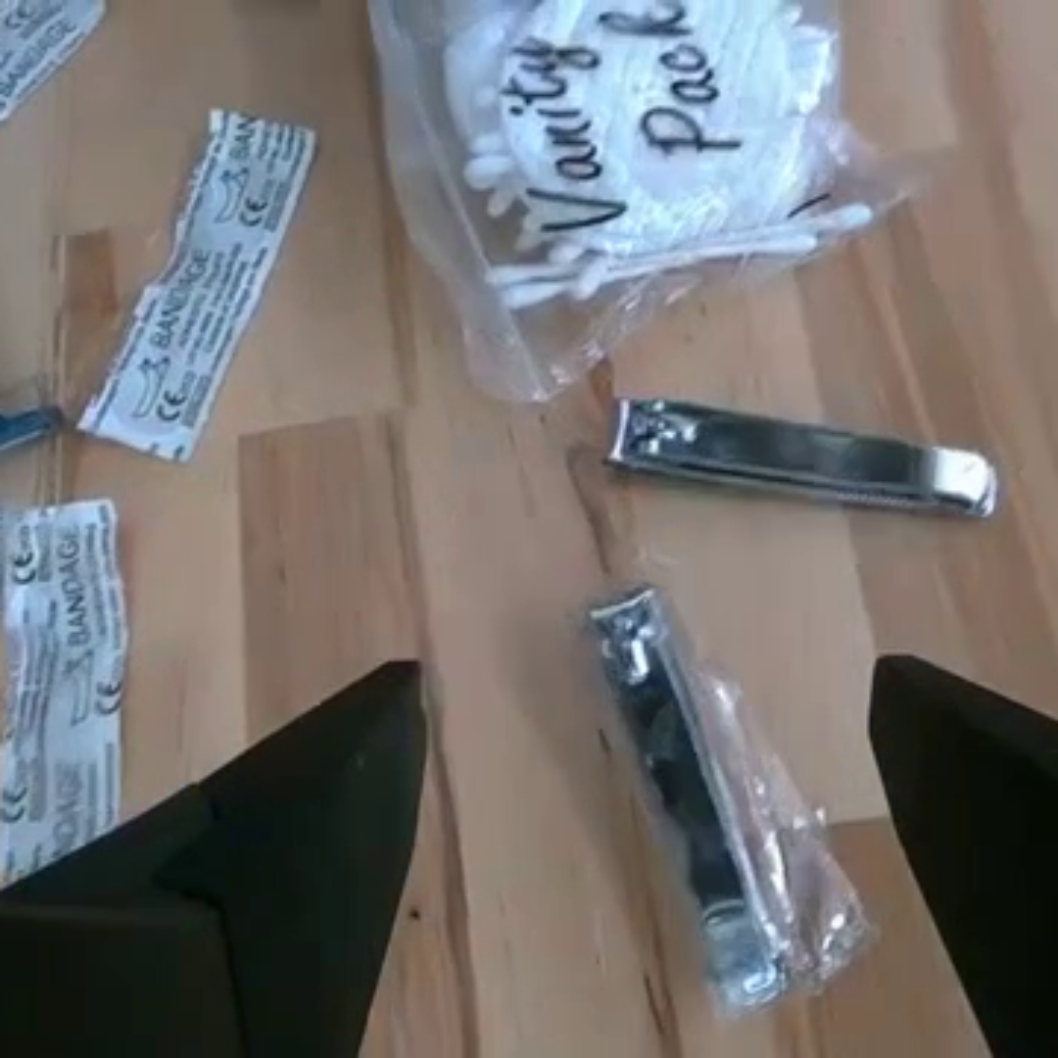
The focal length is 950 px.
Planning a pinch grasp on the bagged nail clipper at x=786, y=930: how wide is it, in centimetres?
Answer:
2.7 centimetres
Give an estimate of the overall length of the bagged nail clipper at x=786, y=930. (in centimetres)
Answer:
7.9 centimetres
